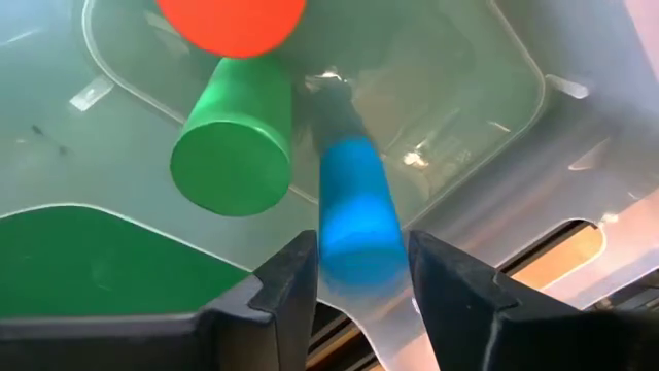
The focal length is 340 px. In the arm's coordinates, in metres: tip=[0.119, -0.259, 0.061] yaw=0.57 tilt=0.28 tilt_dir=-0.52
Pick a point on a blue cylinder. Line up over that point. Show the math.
Blue cylinder: pixel (354, 223)
Spot straight below the gripper: (369, 244)
Offset right in the image ~ -0.005 m
Offset up in the image ~ 0.008 m
Image right, in the arm's axes = (cos(yaw), sin(yaw)) = (cos(0.57), sin(0.57)) = (0.842, 0.540)
Image up, in the arm's axes = (-sin(yaw), cos(yaw)) = (-0.540, 0.842)
Move = offset right * image right + offset up * image up = -0.005 * (0.842, 0.540) + 0.008 * (-0.540, 0.842) = (-0.009, 0.004) m
Goal = tip + move = (0.119, -0.259) + (-0.009, 0.004) = (0.110, -0.255) m
Distance to move = sqrt((-0.009)**2 + 0.004**2) = 0.010 m
Lined up before moving (within 0.02 m)? 0.010 < 0.02, so yes
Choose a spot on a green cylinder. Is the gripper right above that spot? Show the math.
Green cylinder: pixel (236, 139)
Spot straight below the gripper: (369, 244)
Offset right in the image ~ -0.037 m
Offset up in the image ~ 0.039 m
Image right, in the arm's axes = (cos(yaw), sin(yaw)) = (cos(0.57), sin(0.57)) = (0.842, 0.540)
Image up, in the arm's axes = (-sin(yaw), cos(yaw)) = (-0.540, 0.842)
Move = offset right * image right + offset up * image up = -0.037 * (0.842, 0.540) + 0.039 * (-0.540, 0.842) = (-0.052, 0.013) m
Goal = tip + move = (0.119, -0.259) + (-0.052, 0.013) = (0.067, -0.246) m
Distance to move = sqrt((-0.052)**2 + 0.013**2) = 0.054 m
Lined up (within 0.02 m)? 0.054 >= 0.02, so no
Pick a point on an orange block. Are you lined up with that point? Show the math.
Orange block: pixel (236, 24)
Spot straight below the gripper: (369, 244)
Offset right in the image ~ -0.032 m
Offset up in the image ~ 0.065 m
Image right, in the arm's axes = (cos(yaw), sin(yaw)) = (cos(0.57), sin(0.57)) = (0.842, 0.540)
Image up, in the arm's axes = (-sin(yaw), cos(yaw)) = (-0.540, 0.842)
Move = offset right * image right + offset up * image up = -0.032 * (0.842, 0.540) + 0.065 * (-0.540, 0.842) = (-0.062, 0.037) m
Goal = tip + move = (0.119, -0.259) + (-0.062, 0.037) = (0.057, -0.222) m
Distance to move = sqrt((-0.062)**2 + 0.037**2) = 0.072 m
Lined up (within 0.02 m)? 0.072 >= 0.02, so no
